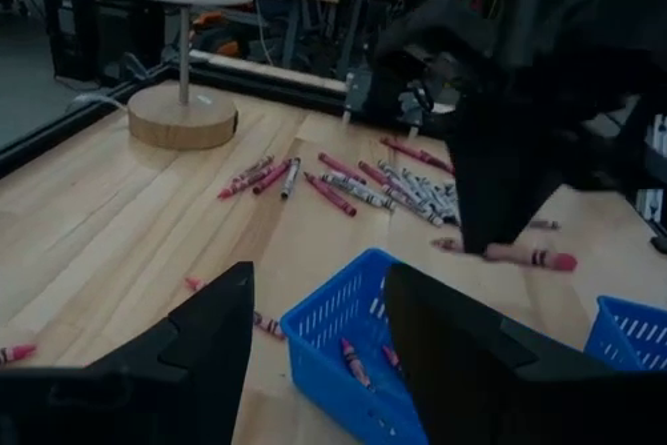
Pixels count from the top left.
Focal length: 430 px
Query: Along the gripper's forward direction, how far do the fingertips have left to the blue basket at (645, 337)?
Result: Around 6.9 in forward.
Query: What would it take, sideways and vertically, for the arm to point at the blue basket at (645, 337)?
Result: Move 10.2 in right and 5.7 in down to align with the blue basket at (645, 337).
